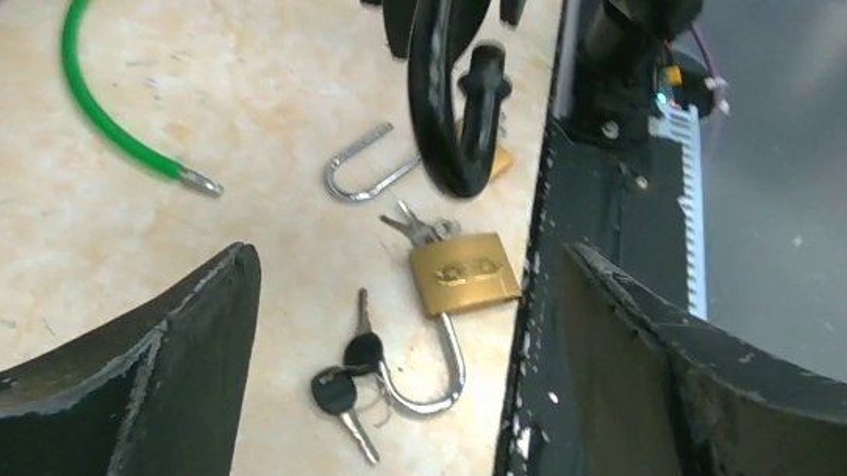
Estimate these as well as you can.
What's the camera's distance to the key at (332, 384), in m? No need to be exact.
0.41 m
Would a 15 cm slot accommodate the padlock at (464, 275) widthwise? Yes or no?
yes
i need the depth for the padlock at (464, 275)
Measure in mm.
462 mm
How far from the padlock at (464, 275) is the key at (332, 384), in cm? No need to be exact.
11 cm
